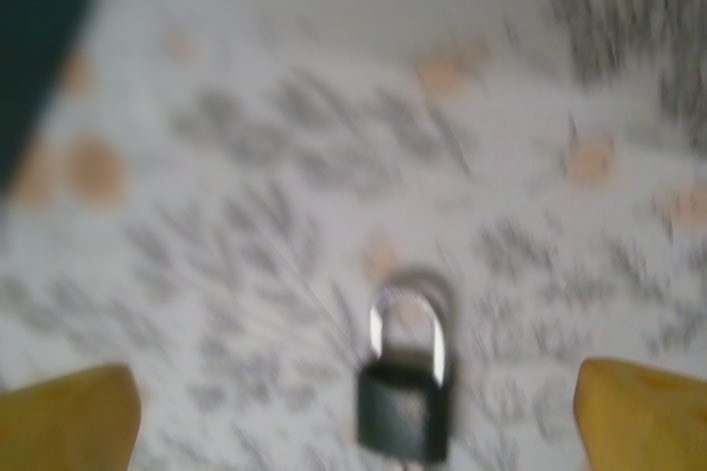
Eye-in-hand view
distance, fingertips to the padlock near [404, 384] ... 7.5 cm
